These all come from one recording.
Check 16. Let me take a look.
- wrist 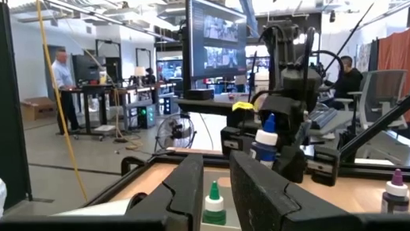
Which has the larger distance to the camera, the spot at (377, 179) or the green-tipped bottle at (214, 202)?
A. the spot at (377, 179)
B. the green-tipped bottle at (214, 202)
A
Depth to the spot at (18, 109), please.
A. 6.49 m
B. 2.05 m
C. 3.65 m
B
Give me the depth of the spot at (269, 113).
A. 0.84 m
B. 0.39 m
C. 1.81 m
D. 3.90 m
B
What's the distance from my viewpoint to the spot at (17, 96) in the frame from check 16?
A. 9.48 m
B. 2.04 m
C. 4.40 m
B
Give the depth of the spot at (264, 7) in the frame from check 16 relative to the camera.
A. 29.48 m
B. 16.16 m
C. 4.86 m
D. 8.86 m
C
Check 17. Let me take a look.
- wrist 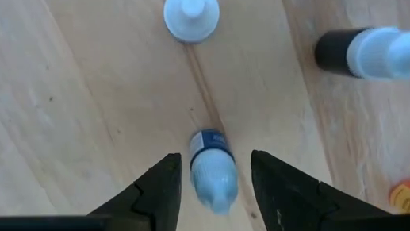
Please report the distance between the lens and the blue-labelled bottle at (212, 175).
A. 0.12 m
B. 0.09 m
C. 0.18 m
B
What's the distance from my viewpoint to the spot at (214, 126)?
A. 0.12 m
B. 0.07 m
A
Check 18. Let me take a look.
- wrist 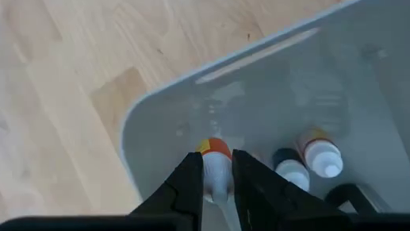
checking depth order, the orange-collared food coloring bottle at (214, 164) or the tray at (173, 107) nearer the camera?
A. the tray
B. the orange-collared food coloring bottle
B
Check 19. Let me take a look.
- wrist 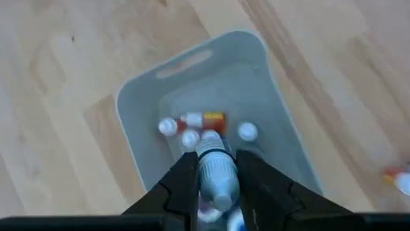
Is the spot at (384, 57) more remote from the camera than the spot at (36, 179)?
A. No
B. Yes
A
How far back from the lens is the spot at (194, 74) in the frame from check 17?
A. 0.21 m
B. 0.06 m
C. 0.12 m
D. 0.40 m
C
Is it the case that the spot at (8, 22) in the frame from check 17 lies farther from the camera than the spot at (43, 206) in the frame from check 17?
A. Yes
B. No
B
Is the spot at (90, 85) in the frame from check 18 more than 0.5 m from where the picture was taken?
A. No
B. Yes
A
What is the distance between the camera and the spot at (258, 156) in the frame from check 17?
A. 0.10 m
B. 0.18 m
A
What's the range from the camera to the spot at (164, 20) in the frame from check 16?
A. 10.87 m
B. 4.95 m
B
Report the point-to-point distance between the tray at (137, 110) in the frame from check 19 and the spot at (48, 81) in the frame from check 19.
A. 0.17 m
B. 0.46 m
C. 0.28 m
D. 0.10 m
A
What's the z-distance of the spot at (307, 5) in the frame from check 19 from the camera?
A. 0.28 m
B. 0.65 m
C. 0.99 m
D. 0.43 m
A
